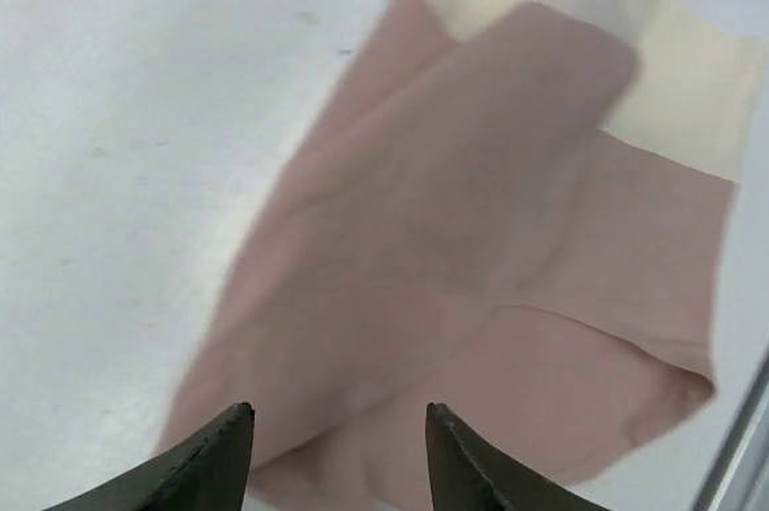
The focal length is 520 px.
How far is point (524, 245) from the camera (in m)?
0.229
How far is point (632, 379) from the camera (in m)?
0.240
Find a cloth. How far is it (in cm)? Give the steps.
Location: (487, 236)
Edges: (285, 168), (708, 356)
Apparent size = sqrt((708 - 285)^2 + (356 - 168)^2) = 463 px
Actual size: about 21.5 cm
Distance = focal length * actual size / apparent size = 520 * 21.5 / 463 = 24.1 cm
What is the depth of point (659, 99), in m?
0.242
